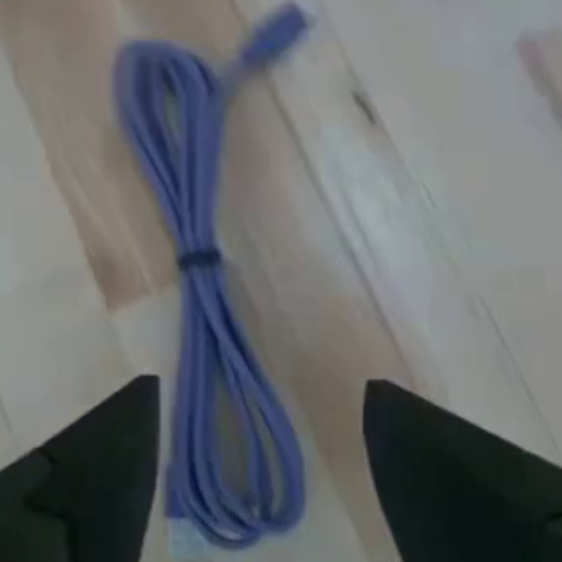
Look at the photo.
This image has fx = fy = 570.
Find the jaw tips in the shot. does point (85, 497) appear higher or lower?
lower
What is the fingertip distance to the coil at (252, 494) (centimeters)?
roughly 7.3 centimeters
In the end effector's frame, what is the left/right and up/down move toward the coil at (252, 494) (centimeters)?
right by 0.2 centimeters, down by 5.9 centimeters
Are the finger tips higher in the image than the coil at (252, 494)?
yes
